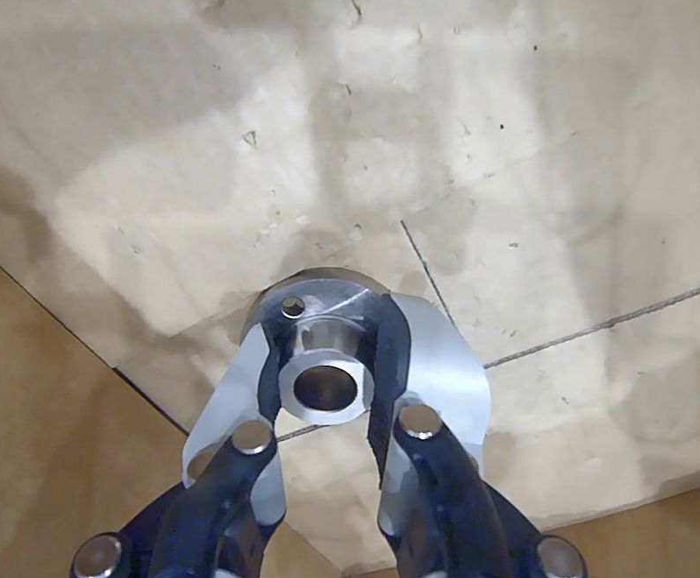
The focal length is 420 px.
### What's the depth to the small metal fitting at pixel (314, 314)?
~13.3 centimeters.

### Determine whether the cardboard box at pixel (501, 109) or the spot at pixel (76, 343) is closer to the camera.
The cardboard box at pixel (501, 109).

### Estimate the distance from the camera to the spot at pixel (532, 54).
~10.6 centimeters.

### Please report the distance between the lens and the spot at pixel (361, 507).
~20.3 centimeters.

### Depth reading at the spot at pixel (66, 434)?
~13.6 centimeters.

